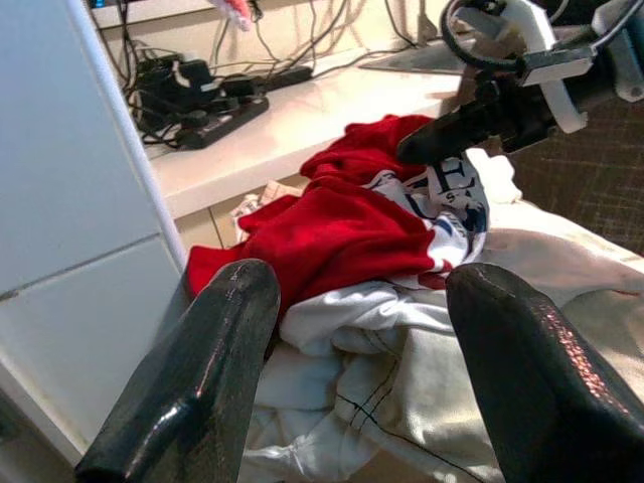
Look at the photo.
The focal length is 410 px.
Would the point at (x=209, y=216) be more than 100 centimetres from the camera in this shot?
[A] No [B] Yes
A
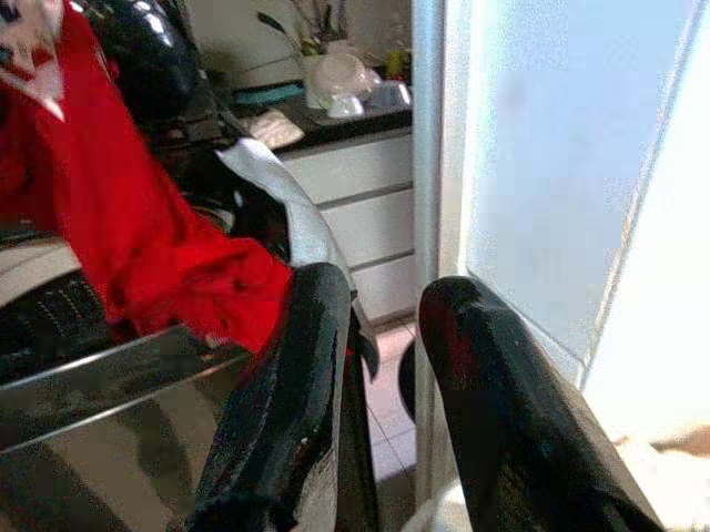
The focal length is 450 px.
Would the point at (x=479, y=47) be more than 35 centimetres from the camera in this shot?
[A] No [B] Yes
A
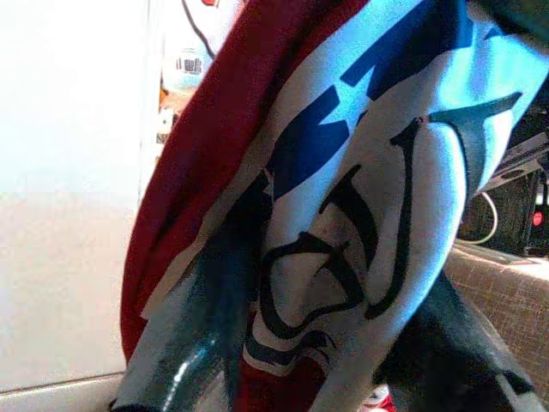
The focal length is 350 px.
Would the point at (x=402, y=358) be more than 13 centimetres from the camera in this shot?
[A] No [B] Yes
A
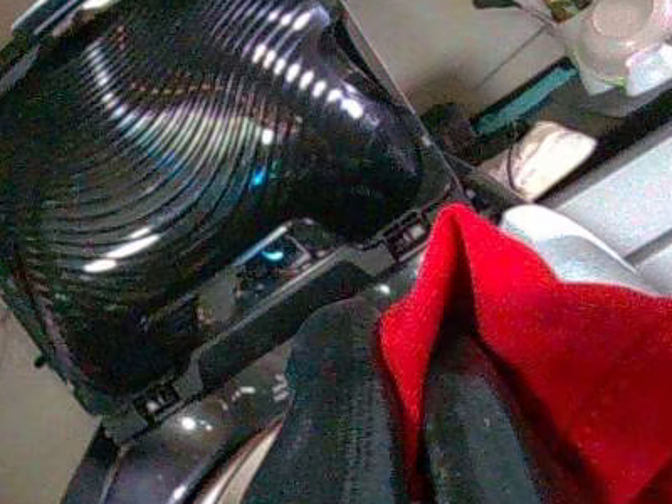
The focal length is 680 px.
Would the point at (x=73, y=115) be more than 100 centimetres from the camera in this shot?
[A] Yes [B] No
B
